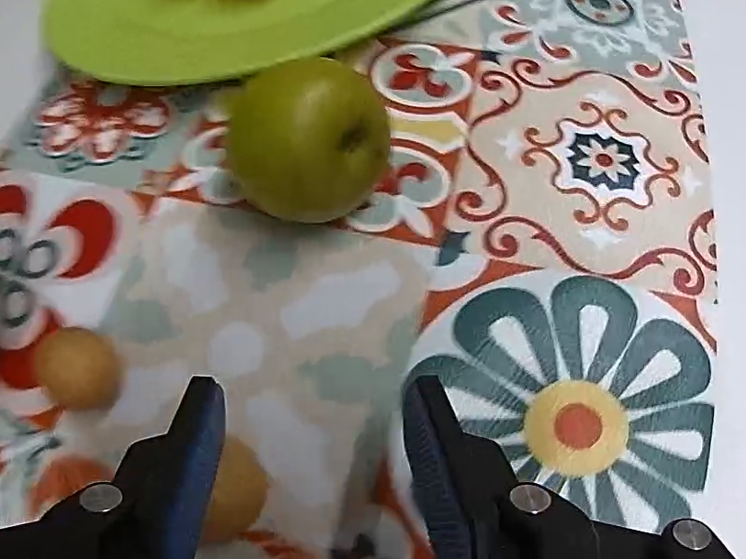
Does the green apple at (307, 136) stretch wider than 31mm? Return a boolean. True
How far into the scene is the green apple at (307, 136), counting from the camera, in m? 0.146
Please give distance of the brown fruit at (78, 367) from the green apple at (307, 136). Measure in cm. 8.9
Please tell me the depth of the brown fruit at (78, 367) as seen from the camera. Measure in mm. 145
